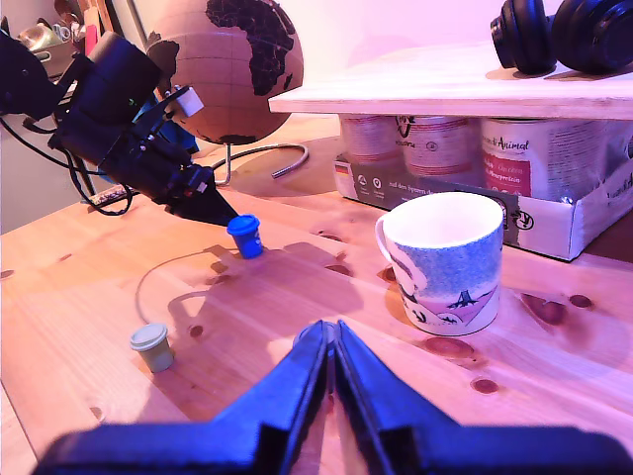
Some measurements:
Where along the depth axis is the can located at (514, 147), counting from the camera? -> Maybe 42.3 centimeters.
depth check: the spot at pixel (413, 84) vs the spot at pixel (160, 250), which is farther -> My answer is the spot at pixel (160, 250).
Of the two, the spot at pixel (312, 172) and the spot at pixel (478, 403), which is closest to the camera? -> Should be the spot at pixel (478, 403).
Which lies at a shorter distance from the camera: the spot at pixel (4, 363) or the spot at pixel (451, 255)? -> It looks like the spot at pixel (451, 255) is nearer.
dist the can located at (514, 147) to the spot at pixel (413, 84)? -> I get 13.9 centimeters.
